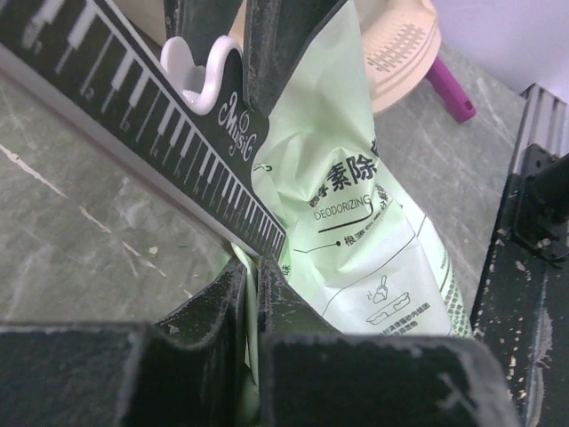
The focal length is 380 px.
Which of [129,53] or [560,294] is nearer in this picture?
[129,53]

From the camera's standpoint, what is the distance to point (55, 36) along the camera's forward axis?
51 millimetres

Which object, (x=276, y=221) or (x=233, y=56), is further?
(x=276, y=221)

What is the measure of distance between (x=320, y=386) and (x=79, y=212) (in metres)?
0.292

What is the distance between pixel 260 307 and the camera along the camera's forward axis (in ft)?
0.302

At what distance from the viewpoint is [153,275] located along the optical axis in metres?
0.275

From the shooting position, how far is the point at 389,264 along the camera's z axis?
0.579ft

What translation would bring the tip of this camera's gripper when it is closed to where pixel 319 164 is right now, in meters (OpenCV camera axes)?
(0.026, -0.040, 0.020)

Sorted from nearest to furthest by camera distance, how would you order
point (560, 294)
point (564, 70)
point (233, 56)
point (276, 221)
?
point (233, 56) < point (276, 221) < point (560, 294) < point (564, 70)

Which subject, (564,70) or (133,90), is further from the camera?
(564,70)

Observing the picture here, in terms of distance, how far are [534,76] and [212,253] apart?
26.17 inches

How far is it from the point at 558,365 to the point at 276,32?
0.413 meters

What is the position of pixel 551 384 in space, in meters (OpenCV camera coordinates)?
(0.239, 0.153, 0.346)

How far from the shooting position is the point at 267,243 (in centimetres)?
15.0

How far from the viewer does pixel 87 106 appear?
0.059 m

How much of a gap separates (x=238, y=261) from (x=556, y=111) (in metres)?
0.722

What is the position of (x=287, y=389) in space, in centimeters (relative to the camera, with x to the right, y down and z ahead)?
(0.0, 1.4, 3.1)

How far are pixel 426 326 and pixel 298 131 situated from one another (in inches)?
4.30

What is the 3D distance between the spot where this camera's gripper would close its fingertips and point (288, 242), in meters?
0.033

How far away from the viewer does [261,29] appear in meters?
0.098

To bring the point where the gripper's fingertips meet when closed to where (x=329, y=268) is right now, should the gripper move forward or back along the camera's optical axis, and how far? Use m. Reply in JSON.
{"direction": "forward", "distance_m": 0.030}

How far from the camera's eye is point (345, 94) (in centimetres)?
16.5

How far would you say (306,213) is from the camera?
0.174 m

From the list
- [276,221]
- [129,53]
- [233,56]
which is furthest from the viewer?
[276,221]

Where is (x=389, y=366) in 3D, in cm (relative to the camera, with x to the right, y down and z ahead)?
(0.9, 1.3, 3.2)

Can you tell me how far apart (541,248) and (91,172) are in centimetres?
46.3

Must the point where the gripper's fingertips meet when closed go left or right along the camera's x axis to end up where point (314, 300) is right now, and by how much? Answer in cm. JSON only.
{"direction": "right", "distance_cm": 2.4}
